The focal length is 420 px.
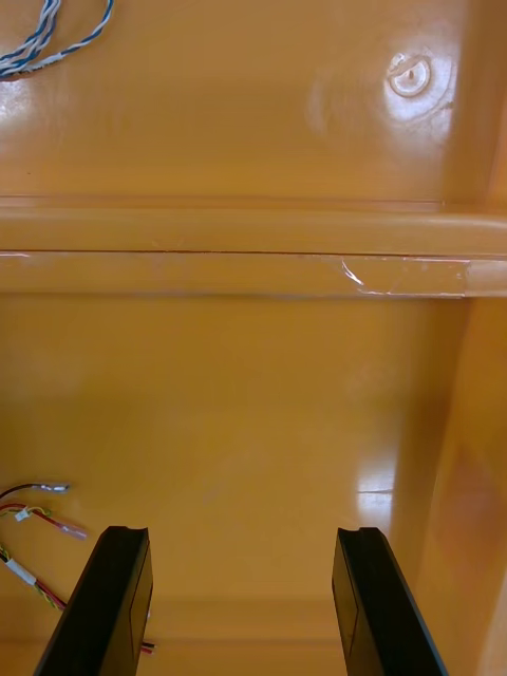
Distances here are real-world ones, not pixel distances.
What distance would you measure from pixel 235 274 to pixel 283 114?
93 millimetres

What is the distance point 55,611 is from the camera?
0.951 ft

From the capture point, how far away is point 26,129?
196 mm

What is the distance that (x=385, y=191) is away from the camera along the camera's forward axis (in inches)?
8.13

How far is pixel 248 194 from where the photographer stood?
206mm

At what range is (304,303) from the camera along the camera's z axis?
0.224 metres

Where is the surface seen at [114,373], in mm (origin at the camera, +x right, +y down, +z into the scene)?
(-73, 20, 234)

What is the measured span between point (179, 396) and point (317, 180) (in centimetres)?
13.8

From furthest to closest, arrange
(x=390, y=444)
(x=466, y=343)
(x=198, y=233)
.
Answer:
(x=390, y=444) → (x=466, y=343) → (x=198, y=233)

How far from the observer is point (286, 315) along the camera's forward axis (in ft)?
0.739

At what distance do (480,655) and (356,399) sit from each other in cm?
14.9

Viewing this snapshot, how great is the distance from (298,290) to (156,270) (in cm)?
5.3

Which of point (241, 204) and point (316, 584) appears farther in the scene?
point (316, 584)

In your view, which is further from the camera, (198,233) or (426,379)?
(426,379)

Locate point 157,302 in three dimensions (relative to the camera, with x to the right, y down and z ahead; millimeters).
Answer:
(-46, -19, 222)

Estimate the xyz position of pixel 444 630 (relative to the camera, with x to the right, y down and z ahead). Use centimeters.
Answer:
(12.3, 18.1, 25.5)

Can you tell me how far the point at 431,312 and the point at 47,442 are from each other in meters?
0.233

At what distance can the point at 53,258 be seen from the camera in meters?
0.152

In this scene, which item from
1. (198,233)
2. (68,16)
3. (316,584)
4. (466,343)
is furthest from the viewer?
(316,584)

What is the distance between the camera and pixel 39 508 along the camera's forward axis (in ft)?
0.850

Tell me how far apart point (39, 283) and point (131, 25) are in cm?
12.4

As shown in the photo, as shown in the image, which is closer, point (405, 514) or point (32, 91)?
point (32, 91)

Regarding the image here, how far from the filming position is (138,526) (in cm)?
26.7
